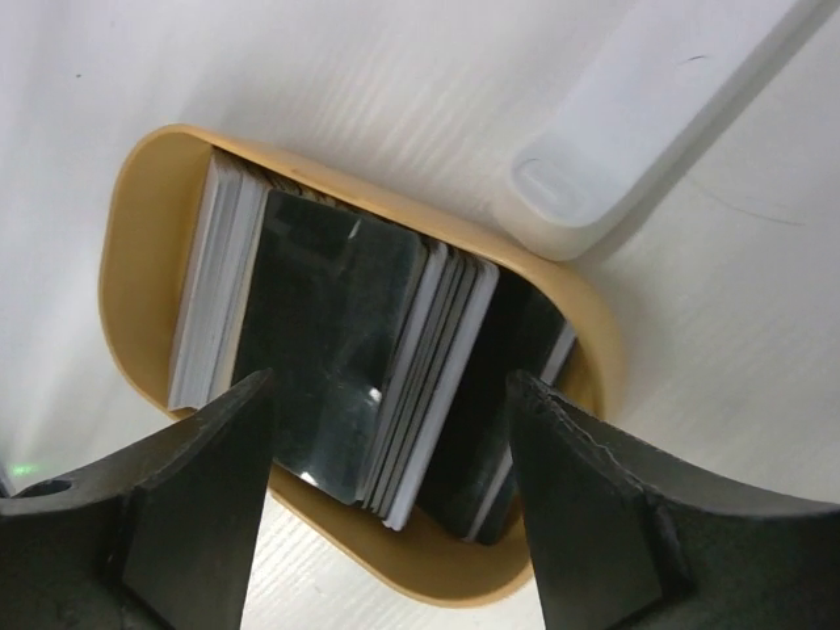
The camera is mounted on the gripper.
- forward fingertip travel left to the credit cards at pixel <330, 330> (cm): 2
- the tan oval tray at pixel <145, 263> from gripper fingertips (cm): 13
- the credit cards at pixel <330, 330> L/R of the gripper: left
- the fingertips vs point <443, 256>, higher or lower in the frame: lower
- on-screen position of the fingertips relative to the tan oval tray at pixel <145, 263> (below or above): below
